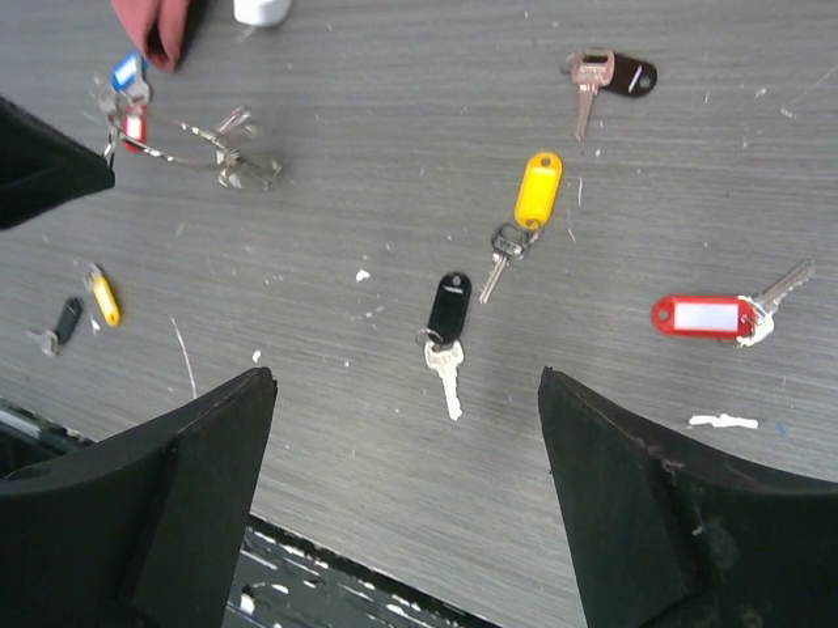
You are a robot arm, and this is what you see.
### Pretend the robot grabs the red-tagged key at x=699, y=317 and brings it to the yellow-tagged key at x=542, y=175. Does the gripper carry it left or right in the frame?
Left.

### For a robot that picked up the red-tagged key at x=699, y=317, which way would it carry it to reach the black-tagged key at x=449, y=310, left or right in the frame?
Left.

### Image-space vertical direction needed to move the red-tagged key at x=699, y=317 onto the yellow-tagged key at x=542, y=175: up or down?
Up.

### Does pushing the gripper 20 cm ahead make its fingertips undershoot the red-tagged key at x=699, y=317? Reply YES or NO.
NO.

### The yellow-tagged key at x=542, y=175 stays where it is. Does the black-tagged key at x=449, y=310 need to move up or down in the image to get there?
Up.

